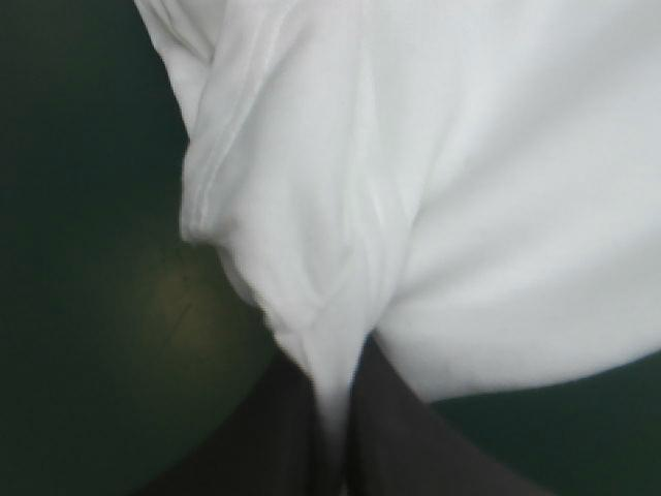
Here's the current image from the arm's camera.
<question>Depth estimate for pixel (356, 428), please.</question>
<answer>7.8 cm</answer>
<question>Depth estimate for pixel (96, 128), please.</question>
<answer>24.3 cm</answer>
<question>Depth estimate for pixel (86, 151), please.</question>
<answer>24.4 cm</answer>
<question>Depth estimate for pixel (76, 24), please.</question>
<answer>24.2 cm</answer>
